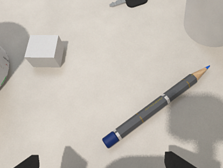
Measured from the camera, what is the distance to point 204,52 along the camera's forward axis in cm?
22.9

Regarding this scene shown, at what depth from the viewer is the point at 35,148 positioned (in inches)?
8.14

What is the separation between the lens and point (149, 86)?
220 millimetres

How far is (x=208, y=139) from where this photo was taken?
0.648 ft

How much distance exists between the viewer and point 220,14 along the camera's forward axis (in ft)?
0.58

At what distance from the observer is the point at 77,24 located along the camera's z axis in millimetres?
257

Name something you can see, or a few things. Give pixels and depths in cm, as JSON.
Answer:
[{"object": "pencil", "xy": [152, 108], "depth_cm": 20.2}, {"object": "block", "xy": [44, 50], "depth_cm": 22.0}]

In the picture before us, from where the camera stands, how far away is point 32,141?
0.21m

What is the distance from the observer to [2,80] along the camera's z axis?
22.9cm
